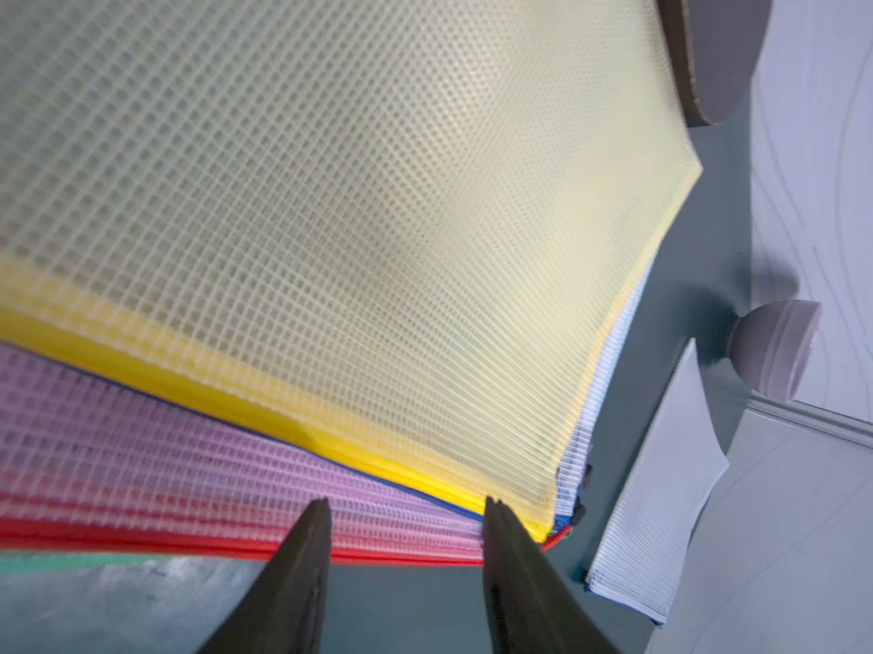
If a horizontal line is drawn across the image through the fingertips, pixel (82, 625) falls below it.
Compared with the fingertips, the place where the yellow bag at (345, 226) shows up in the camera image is higher.
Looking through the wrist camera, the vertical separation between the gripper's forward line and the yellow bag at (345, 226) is 6.3 cm up.
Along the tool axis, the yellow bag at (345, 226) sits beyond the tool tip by 4.3 cm.
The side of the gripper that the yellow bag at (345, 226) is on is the left.
